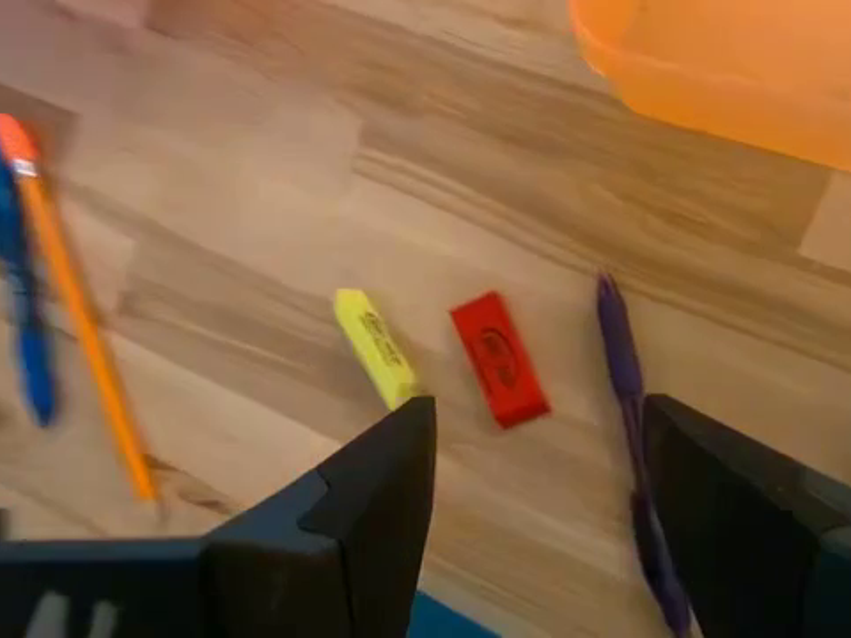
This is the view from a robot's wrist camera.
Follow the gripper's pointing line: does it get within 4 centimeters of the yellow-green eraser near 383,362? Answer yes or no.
No

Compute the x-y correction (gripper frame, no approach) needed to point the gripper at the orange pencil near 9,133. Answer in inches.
You'd move 9 inches to the left and 2 inches up.

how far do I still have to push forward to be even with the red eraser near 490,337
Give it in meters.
0.10 meters or so.

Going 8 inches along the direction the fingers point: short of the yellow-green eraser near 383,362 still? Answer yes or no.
No

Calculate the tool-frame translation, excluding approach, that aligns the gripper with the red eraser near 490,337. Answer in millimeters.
The alignment correction needed for the red eraser near 490,337 in the gripper's frame is 11 millimeters to the left and 26 millimeters down.

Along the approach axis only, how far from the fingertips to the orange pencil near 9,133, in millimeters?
The orange pencil near 9,133 is 181 millimeters ahead.

